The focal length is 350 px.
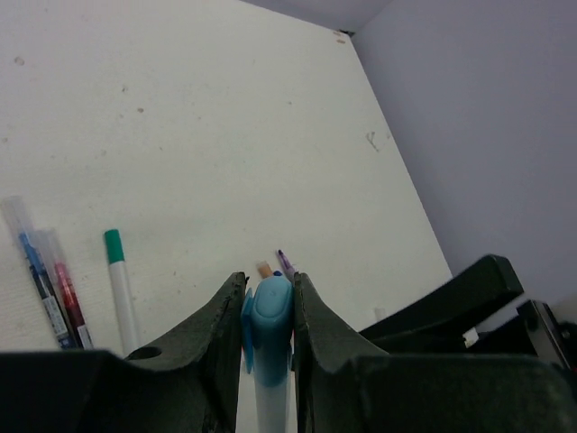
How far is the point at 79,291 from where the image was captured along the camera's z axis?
287 millimetres

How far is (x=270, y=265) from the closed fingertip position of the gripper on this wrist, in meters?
0.279

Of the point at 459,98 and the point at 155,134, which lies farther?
the point at 459,98

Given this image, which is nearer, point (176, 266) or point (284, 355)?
point (284, 355)

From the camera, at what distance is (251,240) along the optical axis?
418 mm

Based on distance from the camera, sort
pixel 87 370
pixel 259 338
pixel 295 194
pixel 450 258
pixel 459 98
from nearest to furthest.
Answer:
pixel 87 370, pixel 259 338, pixel 295 194, pixel 459 98, pixel 450 258

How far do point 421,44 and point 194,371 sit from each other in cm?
82.5

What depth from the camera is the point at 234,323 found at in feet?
0.352

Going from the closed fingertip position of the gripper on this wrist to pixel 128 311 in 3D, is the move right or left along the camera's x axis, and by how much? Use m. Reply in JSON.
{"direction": "left", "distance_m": 0.136}

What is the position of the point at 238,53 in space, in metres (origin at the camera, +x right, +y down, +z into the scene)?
(-0.082, -0.244, 0.515)

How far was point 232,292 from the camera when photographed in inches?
4.50

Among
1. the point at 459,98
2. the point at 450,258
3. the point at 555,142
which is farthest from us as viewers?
the point at 450,258

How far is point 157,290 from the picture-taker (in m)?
0.328

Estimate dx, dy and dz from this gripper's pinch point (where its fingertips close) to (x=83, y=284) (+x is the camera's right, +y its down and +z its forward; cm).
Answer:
(-16.7, 3.0, 14.2)

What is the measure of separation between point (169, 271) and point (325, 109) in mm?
406

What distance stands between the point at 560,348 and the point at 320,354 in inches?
4.90

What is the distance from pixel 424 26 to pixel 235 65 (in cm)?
45.0

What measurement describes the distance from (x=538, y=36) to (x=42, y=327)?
797 millimetres

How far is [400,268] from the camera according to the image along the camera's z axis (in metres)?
0.605

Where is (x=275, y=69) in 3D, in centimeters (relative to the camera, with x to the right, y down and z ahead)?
(-3.0, -24.0, 56.1)

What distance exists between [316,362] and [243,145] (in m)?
0.423

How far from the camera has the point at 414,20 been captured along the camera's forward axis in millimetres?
730

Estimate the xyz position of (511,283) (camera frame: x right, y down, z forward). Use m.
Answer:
(0.094, 0.028, 0.150)

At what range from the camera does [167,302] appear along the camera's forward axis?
33.1 centimetres

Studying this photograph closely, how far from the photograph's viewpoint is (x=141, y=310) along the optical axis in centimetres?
31.3

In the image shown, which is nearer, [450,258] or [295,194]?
[295,194]

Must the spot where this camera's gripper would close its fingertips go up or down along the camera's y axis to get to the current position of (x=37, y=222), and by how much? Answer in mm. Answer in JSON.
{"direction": "up", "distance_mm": 22}
